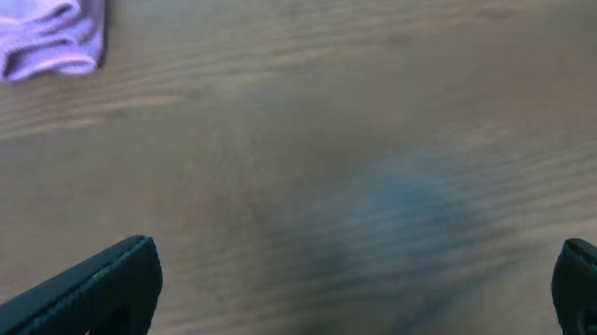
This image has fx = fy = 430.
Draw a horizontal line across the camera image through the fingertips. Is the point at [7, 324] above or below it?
Below

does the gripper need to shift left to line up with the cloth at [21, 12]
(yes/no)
Yes

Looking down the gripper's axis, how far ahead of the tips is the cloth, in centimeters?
26.7 cm

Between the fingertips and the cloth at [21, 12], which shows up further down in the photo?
The fingertips

